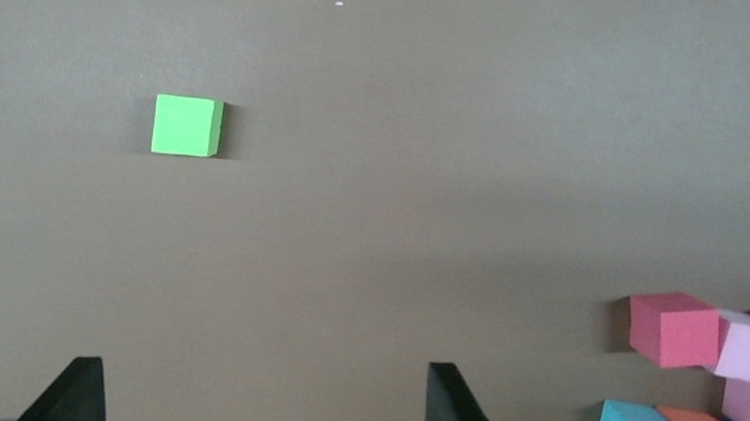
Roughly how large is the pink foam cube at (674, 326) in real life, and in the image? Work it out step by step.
Actual span ≈ 8.0 cm
Opposite edges: (674, 294), (674, 366)
Span in pixels = 366 - 294 = 72 px
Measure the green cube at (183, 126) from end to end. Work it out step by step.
Actual span ≈ 6.5 cm
Opposite edges: (155, 123), (218, 130)
Span in pixels = sqrt((218 - 155)^2 + (130 - 123)^2) = 63 px
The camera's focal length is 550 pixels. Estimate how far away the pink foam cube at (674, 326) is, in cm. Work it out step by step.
Distance = focal length * actual span / span in pixels = 550 * 8.0 / 72 = 61.1 cm
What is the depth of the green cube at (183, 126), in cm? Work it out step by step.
Distance = focal length * actual span / span in pixels = 550 * 6.5 / 63 = 56.7 cm
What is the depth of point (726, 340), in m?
0.56
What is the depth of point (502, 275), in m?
0.63
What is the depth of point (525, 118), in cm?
60.8
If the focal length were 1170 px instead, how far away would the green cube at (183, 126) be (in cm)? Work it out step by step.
Distance = focal length * actual span / span in pixels = 1170 * 6.5 / 63 = 120.7 cm
